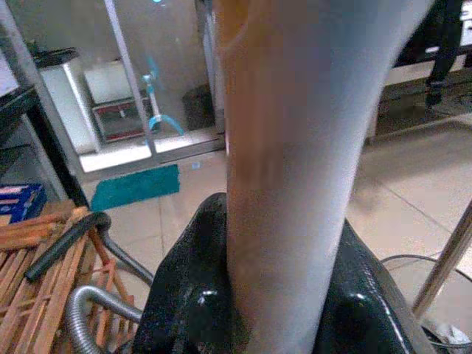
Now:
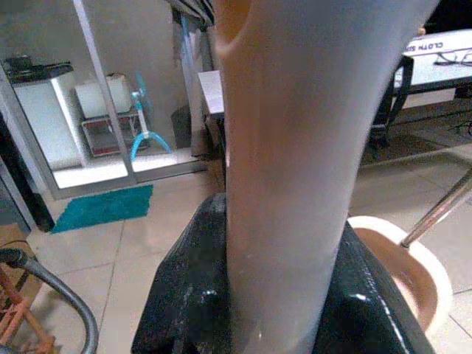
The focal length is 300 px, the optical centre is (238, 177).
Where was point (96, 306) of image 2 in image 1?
hidden
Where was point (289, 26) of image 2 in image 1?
on the gripper
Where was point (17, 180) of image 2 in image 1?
[55, 162]
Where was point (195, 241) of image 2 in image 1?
on the gripper
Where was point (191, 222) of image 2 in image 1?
on the gripper
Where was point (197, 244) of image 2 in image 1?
on the gripper
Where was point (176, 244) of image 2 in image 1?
on the gripper
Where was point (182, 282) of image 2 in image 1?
on the gripper
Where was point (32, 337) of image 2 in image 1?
hidden
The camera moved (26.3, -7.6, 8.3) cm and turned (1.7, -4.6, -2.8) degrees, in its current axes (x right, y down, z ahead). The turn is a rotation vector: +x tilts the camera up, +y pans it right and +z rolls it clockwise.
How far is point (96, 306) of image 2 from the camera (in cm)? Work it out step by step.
Same point in image 1: hidden, so can't triangulate
Depth ≈ 102.2 cm
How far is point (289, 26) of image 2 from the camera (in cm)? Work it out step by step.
Same point in image 1: it moves with the camera, so can't triangulate
Depth ≈ 4.5 cm
